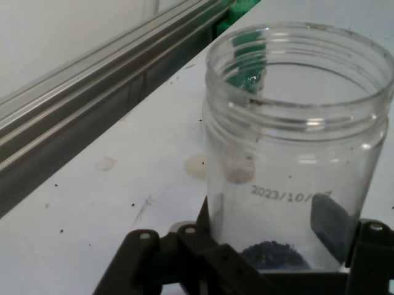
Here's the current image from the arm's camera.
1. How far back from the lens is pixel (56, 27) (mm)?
595
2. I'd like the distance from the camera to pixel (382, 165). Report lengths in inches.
13.9
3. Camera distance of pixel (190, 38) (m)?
0.841
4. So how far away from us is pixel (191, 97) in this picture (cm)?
48.3
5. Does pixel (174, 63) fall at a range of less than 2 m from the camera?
yes
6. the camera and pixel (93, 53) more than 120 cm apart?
no
